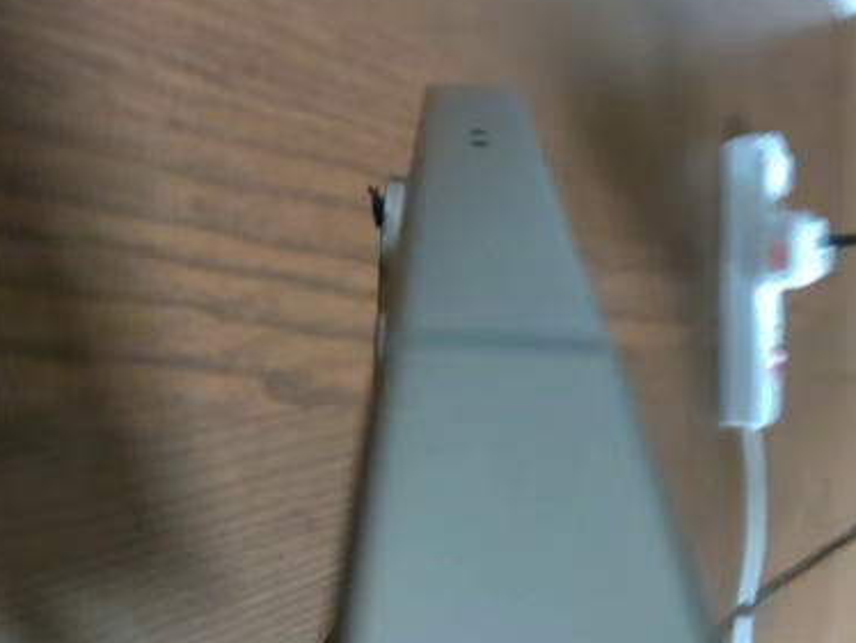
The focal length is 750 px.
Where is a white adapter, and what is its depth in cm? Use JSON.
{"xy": [774, 239], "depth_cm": 49.4}
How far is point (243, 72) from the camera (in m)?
0.20
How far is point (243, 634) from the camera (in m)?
0.21
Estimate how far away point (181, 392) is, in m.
0.19
